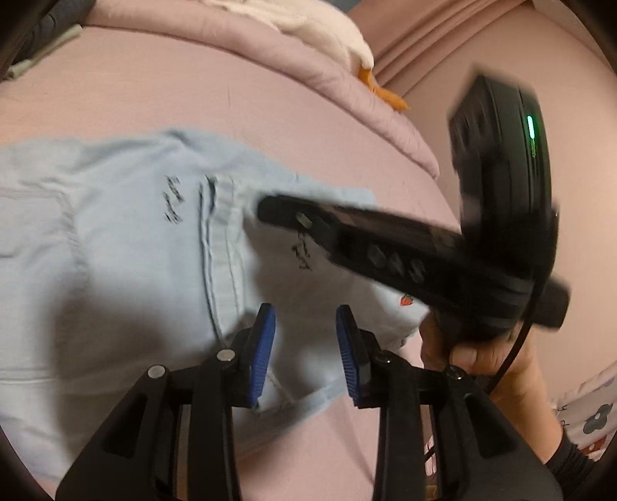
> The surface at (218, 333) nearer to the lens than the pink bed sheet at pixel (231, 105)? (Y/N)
Y
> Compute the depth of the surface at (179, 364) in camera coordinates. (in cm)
9.3
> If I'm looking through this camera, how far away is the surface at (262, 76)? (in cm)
32.5
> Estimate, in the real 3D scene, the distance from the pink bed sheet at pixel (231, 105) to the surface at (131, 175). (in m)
0.170
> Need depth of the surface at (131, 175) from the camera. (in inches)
4.5
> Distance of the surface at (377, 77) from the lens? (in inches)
45.3
